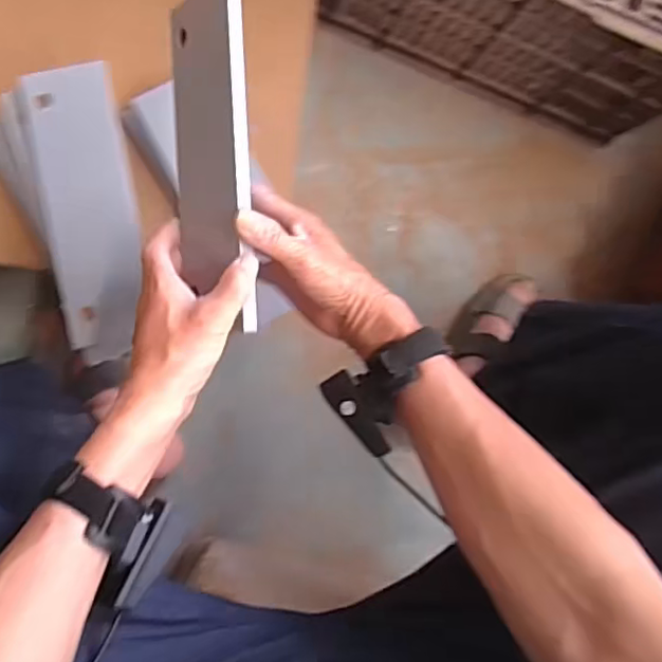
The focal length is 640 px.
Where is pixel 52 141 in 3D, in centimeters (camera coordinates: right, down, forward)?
(-26.4, -18.0, 56.9)

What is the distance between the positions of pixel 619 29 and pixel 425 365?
43.0 centimetres

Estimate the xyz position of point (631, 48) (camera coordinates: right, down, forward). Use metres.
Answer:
(0.312, -0.300, 0.676)

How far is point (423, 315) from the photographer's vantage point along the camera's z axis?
853mm

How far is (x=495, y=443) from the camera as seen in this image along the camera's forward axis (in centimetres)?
43.4

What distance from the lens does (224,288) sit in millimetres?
441

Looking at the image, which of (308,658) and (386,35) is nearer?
(308,658)

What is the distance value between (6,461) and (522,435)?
360mm

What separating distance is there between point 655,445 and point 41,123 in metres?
0.589

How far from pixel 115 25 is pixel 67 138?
191 millimetres

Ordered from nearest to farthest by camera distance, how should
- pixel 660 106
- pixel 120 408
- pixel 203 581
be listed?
pixel 120 408 < pixel 203 581 < pixel 660 106

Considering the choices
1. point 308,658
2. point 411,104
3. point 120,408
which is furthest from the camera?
point 411,104

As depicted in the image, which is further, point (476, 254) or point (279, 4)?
point (476, 254)

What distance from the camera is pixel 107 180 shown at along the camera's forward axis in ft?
1.940

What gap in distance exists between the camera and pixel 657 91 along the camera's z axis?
738 mm

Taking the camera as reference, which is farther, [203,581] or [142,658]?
[203,581]

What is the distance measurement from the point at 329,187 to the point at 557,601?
0.567 meters

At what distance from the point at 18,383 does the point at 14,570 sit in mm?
254

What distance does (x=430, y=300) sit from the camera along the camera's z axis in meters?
0.854

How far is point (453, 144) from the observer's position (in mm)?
848

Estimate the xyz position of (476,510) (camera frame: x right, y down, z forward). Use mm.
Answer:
(89, 110, 426)

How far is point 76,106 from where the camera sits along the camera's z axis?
0.572 meters

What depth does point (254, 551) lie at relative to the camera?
74.5 centimetres
